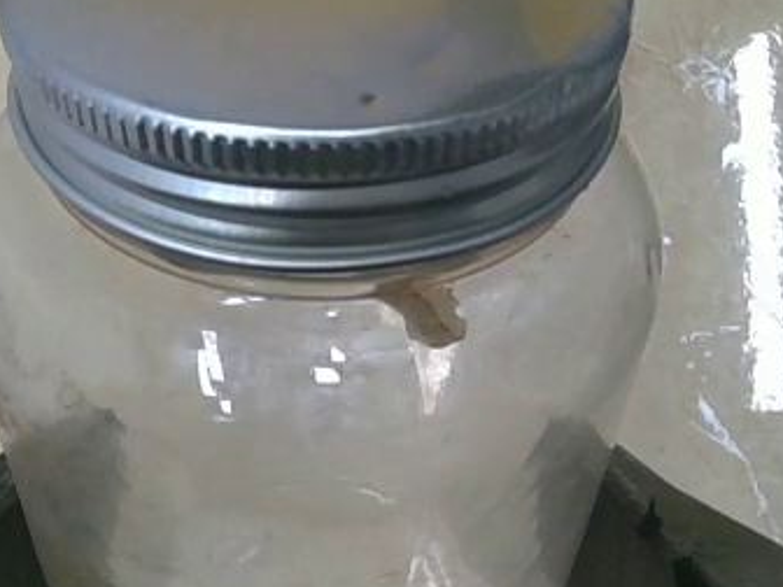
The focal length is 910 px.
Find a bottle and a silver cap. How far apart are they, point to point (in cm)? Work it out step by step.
Bottle: pixel (311, 238), depth ≈ 6.3 cm
Silver cap: pixel (327, 54), depth ≈ 6.4 cm
Difference in the image plane ≈ 1.3 cm
Depth difference = 6.4 - 6.3 = 0.1 cm
Total distance = √(difference in the image plane² + depth difference²) = √(1.3² + 0.1²) = 1.3 cm
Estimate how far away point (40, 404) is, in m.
0.077
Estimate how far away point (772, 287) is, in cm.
33.2
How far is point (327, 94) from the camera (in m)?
0.061
